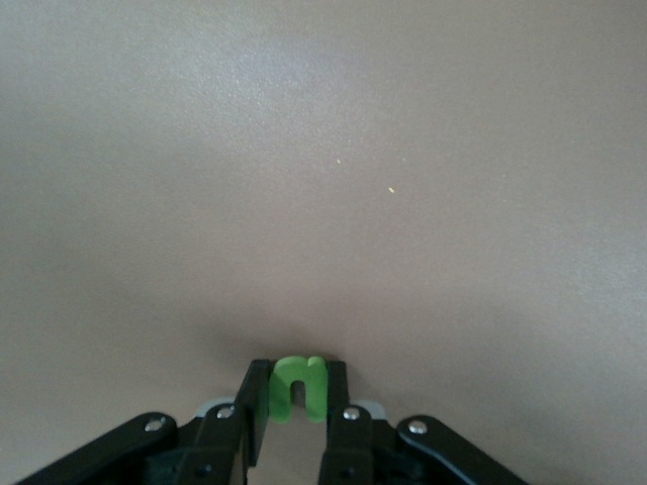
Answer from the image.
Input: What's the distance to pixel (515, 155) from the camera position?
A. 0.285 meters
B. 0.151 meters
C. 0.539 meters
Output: B
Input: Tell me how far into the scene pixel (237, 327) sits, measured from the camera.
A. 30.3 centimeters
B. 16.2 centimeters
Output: B
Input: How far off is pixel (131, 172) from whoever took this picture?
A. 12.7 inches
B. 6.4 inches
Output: B
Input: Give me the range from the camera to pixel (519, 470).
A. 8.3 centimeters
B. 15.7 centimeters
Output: B
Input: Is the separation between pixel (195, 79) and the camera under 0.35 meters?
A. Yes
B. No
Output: A
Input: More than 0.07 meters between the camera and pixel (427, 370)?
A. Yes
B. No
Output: A
